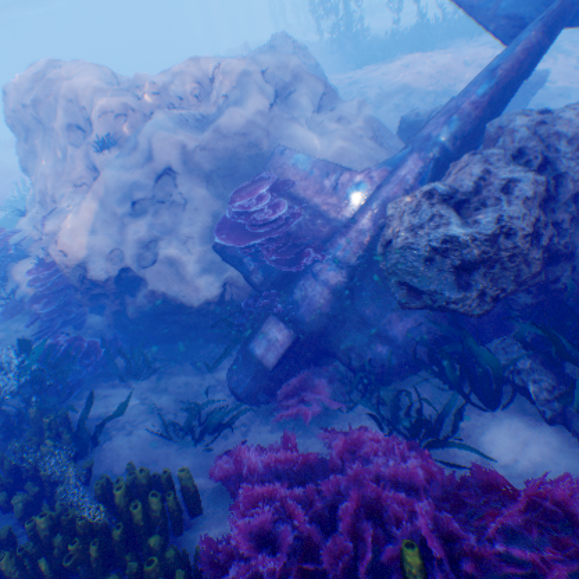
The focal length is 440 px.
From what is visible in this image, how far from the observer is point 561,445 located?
5.16 meters

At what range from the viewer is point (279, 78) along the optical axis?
1025 cm

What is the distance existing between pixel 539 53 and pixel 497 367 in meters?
5.70

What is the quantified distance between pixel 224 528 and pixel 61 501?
1966 mm

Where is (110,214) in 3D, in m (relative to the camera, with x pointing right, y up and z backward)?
(-3.91, 1.65, -9.29)

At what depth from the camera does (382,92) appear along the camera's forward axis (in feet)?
54.6

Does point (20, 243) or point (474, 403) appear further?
point (20, 243)

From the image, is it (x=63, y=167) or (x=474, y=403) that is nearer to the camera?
(x=474, y=403)

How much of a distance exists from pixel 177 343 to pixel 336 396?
4.53m

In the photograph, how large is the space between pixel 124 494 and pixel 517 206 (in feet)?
17.7

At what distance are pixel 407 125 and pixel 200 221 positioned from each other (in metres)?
5.97

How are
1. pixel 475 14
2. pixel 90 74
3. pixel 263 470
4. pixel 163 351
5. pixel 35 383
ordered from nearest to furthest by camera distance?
pixel 263 470 < pixel 35 383 < pixel 475 14 < pixel 163 351 < pixel 90 74

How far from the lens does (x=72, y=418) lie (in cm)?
777

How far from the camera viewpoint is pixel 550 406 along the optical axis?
219 inches

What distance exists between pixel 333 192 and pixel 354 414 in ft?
12.4

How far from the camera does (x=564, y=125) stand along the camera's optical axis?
581 cm

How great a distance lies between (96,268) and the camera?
902 cm

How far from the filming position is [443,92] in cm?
1643

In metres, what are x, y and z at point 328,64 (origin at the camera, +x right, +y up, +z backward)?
(2.26, 13.39, -25.43)

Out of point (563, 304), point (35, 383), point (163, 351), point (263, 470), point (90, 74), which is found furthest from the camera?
point (90, 74)

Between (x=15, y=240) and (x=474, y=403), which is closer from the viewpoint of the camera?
(x=474, y=403)

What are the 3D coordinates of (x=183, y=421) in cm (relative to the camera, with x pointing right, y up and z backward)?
(-170, -206, -717)

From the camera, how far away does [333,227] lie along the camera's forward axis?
26.0 ft
